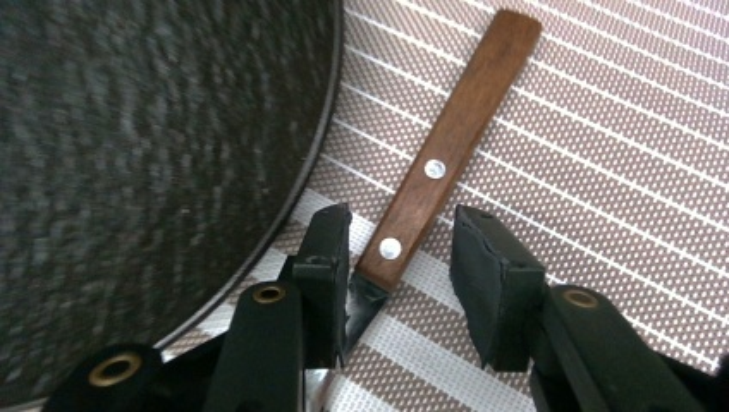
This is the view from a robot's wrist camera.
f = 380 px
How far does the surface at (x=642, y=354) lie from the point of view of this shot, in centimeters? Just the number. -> 5.3
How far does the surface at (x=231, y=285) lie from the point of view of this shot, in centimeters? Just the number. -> 10.1
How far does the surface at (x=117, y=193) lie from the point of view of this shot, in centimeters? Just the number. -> 12.1
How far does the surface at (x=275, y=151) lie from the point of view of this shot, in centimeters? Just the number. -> 11.0
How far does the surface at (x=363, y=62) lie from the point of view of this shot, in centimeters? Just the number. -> 13.4
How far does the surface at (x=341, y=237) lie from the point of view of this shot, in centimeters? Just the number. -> 7.9
